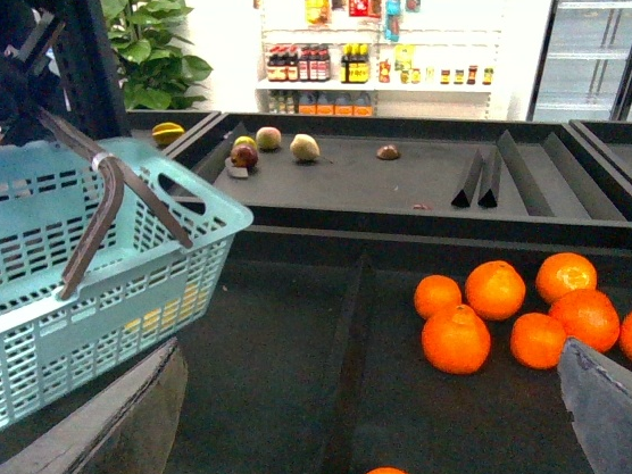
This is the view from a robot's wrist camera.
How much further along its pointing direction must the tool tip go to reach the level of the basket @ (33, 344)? 22.8 centimetres ahead.
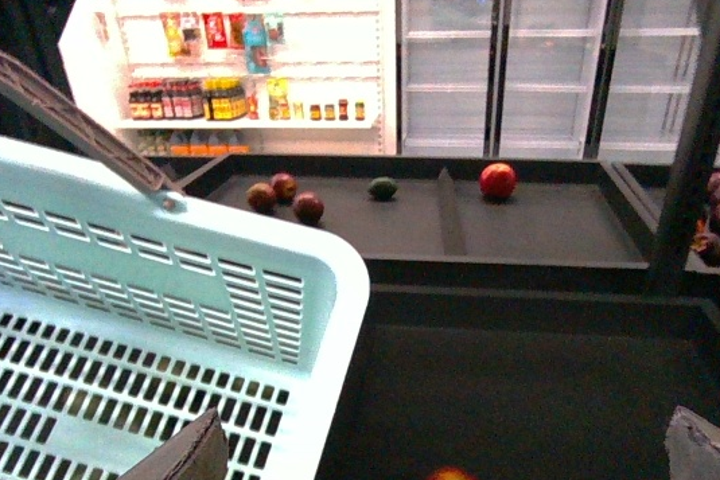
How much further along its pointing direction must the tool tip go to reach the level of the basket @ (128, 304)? 30.2 centimetres ahead.
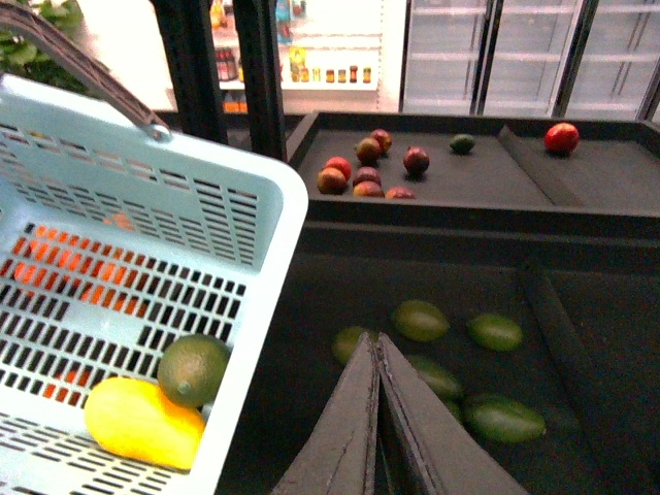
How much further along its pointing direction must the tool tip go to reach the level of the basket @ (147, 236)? 34.8 centimetres ahead.
